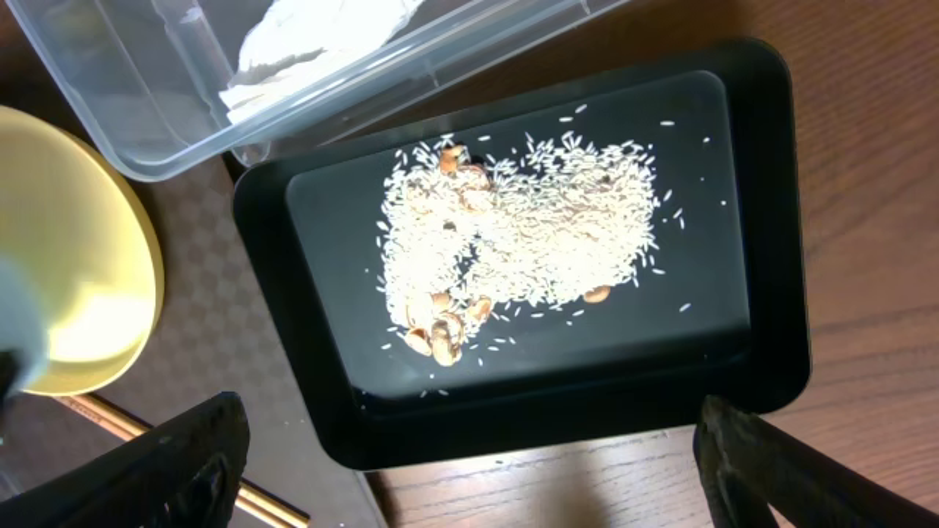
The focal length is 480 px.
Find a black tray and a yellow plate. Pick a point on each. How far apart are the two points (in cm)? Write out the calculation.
Black tray: pixel (608, 376), depth: about 29.3 cm
Yellow plate: pixel (77, 229), depth: about 30.1 cm
Offset in the image plane: about 34.8 cm
Depth offset = 30.1 - 29.3 = 0.8 cm
Straight-line distance = sqrt(offset in the image plane^2 + depth offset^2) = sqrt(34.8^2 + 0.8^2) = 34.8 cm
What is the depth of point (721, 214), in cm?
25.8
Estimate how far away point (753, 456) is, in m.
0.075
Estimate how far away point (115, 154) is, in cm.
17.9
